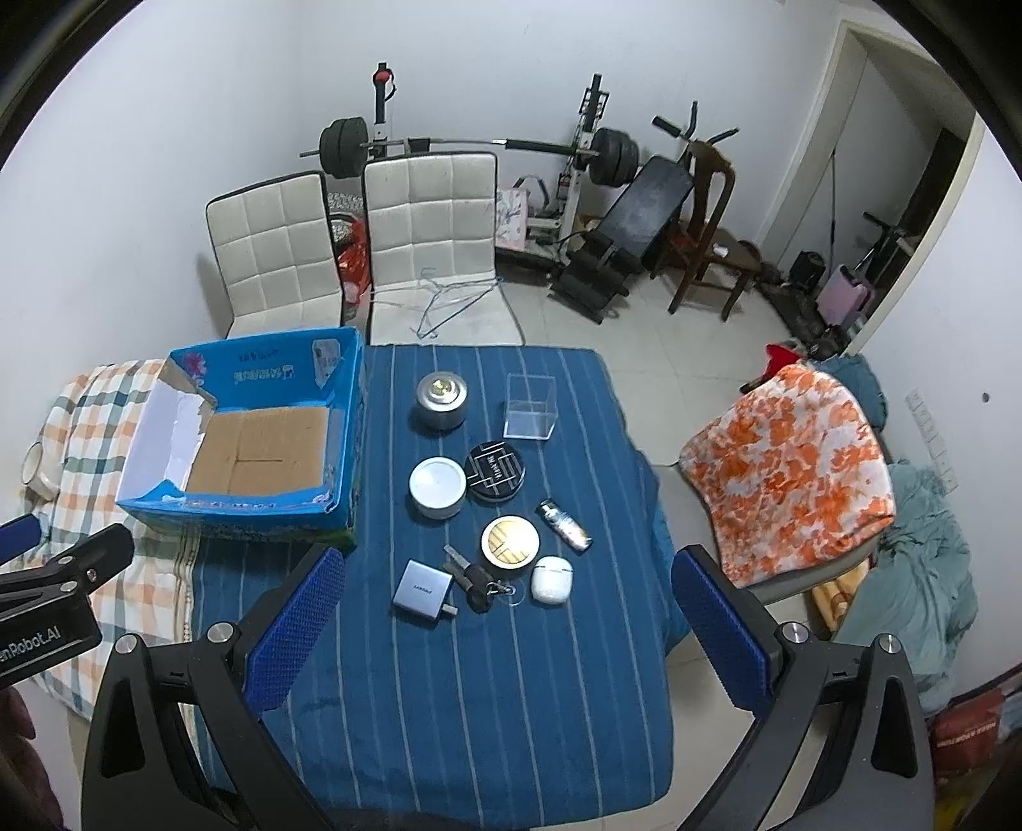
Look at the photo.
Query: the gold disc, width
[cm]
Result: 6.7
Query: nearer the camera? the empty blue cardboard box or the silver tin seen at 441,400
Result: empty blue cardboard box
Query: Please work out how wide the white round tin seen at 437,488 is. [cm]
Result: 6.8
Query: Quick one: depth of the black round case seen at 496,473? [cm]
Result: 48.2
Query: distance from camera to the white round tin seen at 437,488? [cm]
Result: 45.4
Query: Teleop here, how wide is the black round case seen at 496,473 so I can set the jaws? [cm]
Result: 7.3
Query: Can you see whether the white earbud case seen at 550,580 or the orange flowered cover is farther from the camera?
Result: orange flowered cover
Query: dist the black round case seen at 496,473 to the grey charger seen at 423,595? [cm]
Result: 17.2
